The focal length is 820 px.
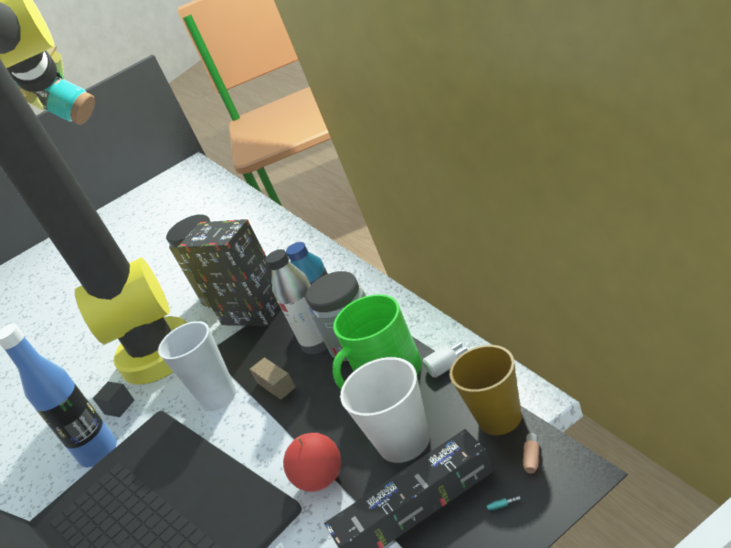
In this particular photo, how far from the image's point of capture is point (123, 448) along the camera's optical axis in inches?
44.53

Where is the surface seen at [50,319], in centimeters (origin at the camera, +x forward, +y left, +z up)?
(154.6, 59.6, -8.6)

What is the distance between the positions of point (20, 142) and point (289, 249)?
1.265ft

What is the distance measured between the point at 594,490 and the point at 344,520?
259mm

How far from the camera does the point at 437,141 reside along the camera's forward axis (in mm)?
1651

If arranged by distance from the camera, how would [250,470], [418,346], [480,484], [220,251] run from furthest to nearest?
[220,251] > [418,346] > [250,470] > [480,484]

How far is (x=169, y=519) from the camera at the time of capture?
98.8cm

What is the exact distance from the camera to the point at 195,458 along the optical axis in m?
1.062

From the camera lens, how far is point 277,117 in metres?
2.576

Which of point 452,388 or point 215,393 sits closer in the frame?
point 452,388

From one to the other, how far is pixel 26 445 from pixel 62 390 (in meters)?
0.222

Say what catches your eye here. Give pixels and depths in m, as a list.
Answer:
- box (411, 494): 0.854 m
- plug (501, 503): 0.844 m
- cup (492, 401): 0.889 m

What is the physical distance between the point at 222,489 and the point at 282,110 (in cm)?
179.6

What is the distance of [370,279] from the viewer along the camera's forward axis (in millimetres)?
1278

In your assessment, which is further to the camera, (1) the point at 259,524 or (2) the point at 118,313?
(2) the point at 118,313

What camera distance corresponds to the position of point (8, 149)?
41.47 inches

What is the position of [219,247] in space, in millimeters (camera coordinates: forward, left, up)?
(1191, 213, 39)

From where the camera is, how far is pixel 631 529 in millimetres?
1532
